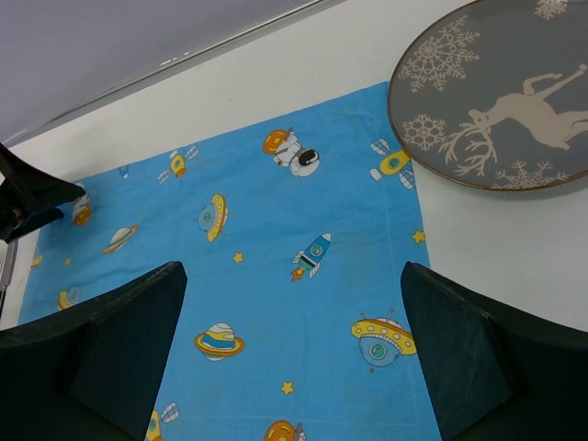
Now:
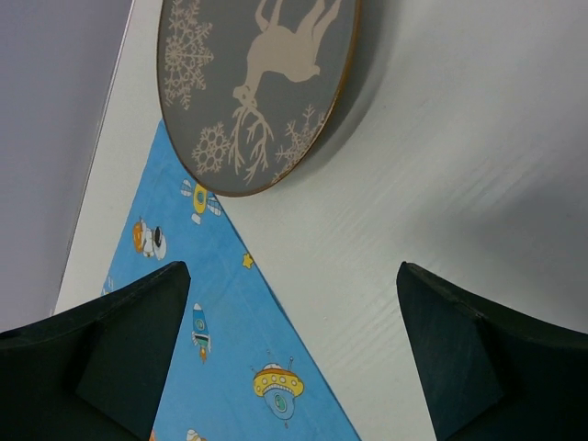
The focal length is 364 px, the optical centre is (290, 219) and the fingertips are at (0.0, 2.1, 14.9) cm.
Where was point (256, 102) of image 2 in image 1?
[490, 130]
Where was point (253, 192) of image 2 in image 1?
[465, 183]
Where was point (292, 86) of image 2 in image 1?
[534, 142]
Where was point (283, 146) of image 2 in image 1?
[506, 171]
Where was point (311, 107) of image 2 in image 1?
[549, 164]
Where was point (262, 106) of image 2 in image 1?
[494, 136]
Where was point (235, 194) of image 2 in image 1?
[444, 174]
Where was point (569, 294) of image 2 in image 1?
out of view
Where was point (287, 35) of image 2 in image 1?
[547, 110]
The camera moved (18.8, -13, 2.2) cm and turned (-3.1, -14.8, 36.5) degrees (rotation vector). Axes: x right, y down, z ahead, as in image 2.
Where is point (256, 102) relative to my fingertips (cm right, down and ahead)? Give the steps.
In image 1: (490, 130)
Lens distortion: small
Corrected for the turn = (490, 130) rotated by (3.1, 14.8, -36.5) degrees = (509, -63)
Shift in x = 509 - 256 = 253 px
Pixels from centre = 509 - 290 = 219 px
Depth = (focal length * move right - pixels from centre * move ahead) / shift = (364 * 18.8 - 219 * 2.2) / 253 = (6843.2 - 481.8) / 253 = 6361.4 / 253 = 25.1 cm
Right of the camera = (x - centre x) * depth / focal length = (256 - 290) * 25.1 / 364 = -2.3 cm
Down from the camera = (y - centre y) * depth / focal length = (102 - 219) * 25.1 / 364 = -8.1 cm
From the fingertips = (right, down, depth) - fingertips = (-2.3, -8.1, 25.1) - (0.0, 2.1, 14.9) = (-2.3, -10.2, 10.2) cm
Between the fingers? no
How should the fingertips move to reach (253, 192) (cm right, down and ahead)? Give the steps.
In image 1: (465, 183)
Lens distortion: small
Corrected for the turn = (465, 183) rotated by (3.1, 14.8, -36.5) degrees = (520, 9)
Shift in x = 520 - 253 = 267 px
Pixels from centre = 520 - 290 = 230 px
Depth = (focal length * move right - pixels from centre * move ahead) / shift = (364 * 18.8 - 230 * 2.2) / 267 = (6843.2 - 506) / 267 = 6337.2 / 267 = 23.7 cm
Right of the camera = (x - centre x) * depth / focal length = (253 - 290) * 23.7 / 364 = -2.4 cm
Down from the camera = (y - centre y) * depth / focal length = (192 - 219) * 23.7 / 364 = -1.8 cm
From the fingertips = (right, down, depth) - fingertips = (-2.4, -1.8, 23.7) - (0.0, 2.1, 14.9) = (-2.4, -3.9, 8.8) cm
Between the fingers? no
